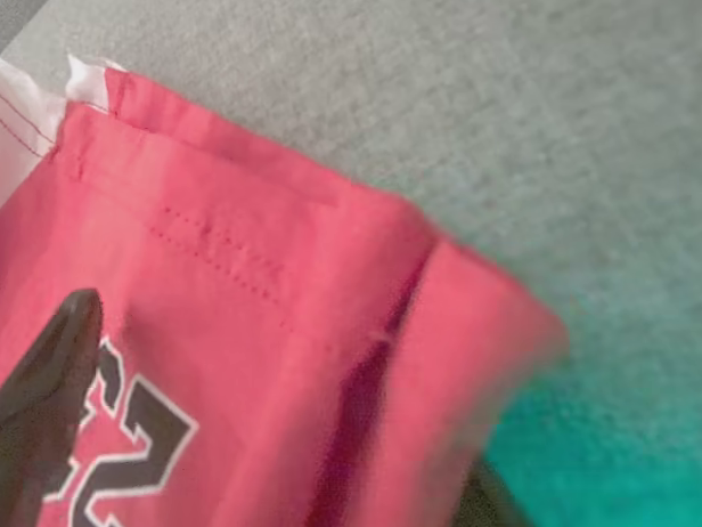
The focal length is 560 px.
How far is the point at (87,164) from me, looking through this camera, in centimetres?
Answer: Estimated at 12.6 cm.
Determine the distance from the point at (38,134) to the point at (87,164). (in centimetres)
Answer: My estimate is 1.8 cm.
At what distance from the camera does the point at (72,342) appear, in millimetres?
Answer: 83 mm, roughly.
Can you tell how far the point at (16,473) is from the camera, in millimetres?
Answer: Somewhere near 63 mm.
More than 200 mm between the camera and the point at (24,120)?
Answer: No
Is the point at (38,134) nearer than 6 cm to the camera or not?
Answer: No
